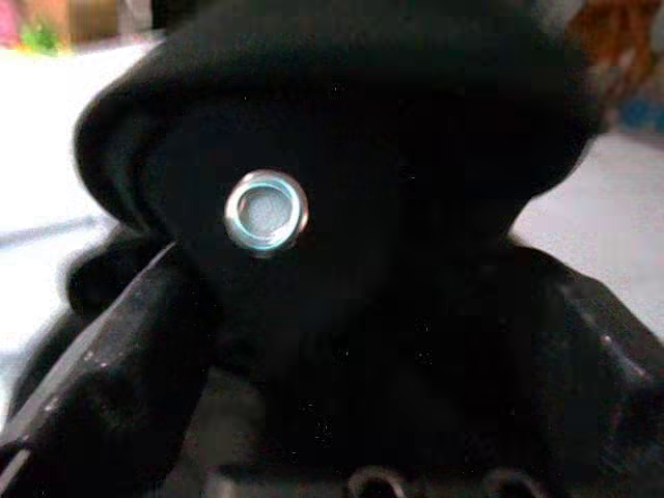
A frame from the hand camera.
true distance the point at (219, 105) to the small metal eyelet at (267, 211) - 1.9 cm
the point at (329, 135) distance from viewpoint - 7.0 cm
distance from camera to the point at (310, 145) - 7.1 cm
the small metal eyelet at (267, 211) distance to camera - 7.2 cm
